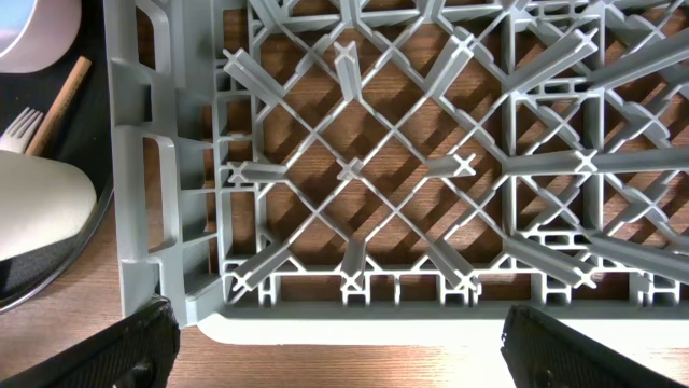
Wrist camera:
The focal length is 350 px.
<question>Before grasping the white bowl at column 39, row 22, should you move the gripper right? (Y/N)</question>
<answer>N</answer>
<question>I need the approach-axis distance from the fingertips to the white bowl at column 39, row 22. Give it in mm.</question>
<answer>approx. 179 mm</answer>
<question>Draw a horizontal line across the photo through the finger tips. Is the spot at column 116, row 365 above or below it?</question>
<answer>below</answer>
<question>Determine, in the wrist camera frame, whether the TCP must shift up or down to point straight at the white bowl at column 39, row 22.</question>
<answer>up</answer>
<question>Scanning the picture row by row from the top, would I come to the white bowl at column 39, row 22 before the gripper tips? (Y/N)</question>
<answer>Y</answer>
